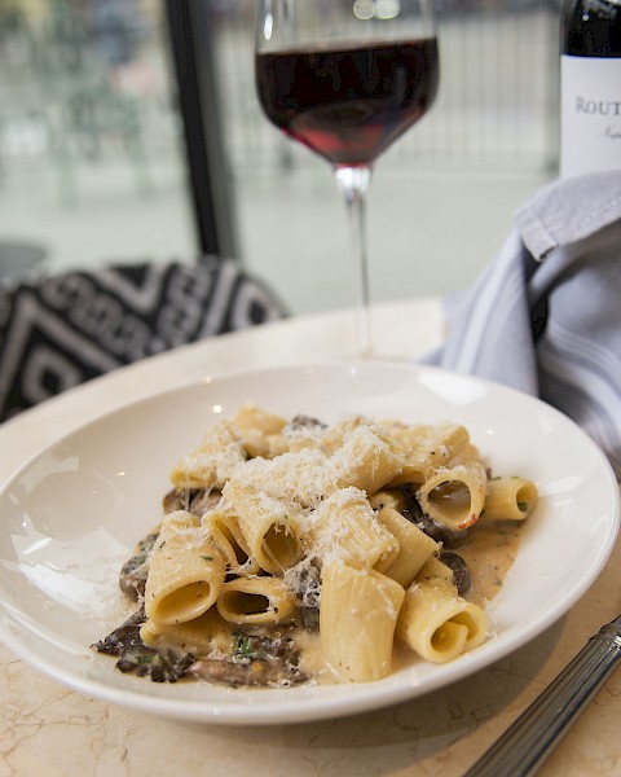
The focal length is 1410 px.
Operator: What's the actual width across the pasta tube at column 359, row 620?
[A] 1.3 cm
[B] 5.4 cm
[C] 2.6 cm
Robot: C
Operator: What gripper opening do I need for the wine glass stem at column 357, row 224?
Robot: 0.7 cm
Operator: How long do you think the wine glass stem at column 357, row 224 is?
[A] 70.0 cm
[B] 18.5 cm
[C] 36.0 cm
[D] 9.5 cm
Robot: D
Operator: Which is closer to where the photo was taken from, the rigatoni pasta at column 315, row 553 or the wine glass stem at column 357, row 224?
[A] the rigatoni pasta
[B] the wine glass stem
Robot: A
